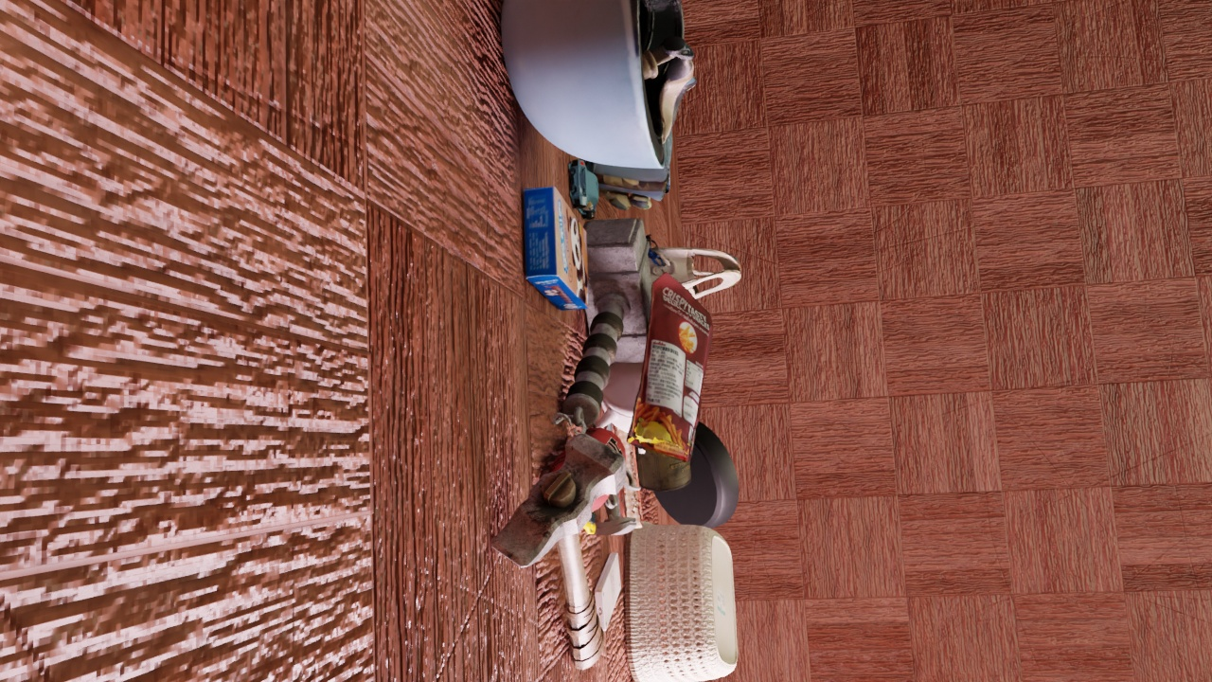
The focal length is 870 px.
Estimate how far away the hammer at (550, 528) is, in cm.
76.5
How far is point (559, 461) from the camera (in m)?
0.819
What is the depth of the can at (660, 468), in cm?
146.4
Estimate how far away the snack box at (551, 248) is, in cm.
87.1
